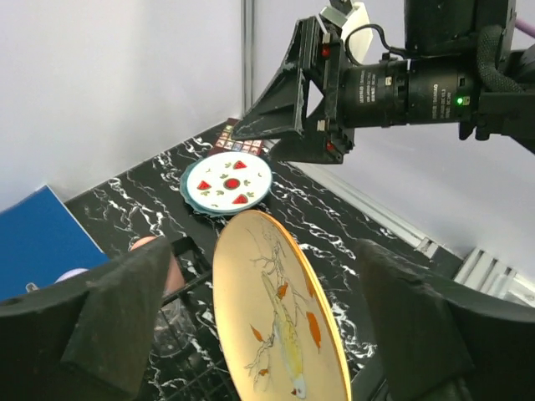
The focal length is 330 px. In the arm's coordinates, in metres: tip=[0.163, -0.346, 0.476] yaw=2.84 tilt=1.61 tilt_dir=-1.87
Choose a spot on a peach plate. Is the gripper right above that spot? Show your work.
Peach plate: pixel (279, 326)
Spot straight below the gripper: (253, 379)
Gap right in the picture ≈ 0.020 m
Gap up in the picture ≈ 0.023 m
Picture right, in the arm's axes = (cos(yaw), sin(yaw)) = (cos(2.84), sin(2.84)) = (-0.955, 0.297)
Picture up, in the arm's axes = (-sin(yaw), cos(yaw)) = (-0.297, -0.955)
Move = gap right * picture right + gap up * picture up = 0.020 * (-0.955, 0.297) + 0.023 * (-0.297, -0.955) = (-0.026, -0.016) m
Goal = tip + move = (0.163, -0.346) + (-0.026, -0.016) = (0.137, -0.362) m
Length of the move = sqrt((-0.026)^2 + (-0.016)^2) = 0.031 m
Lined up (within 0.02 m)? 0.031 >= 0.02, so no
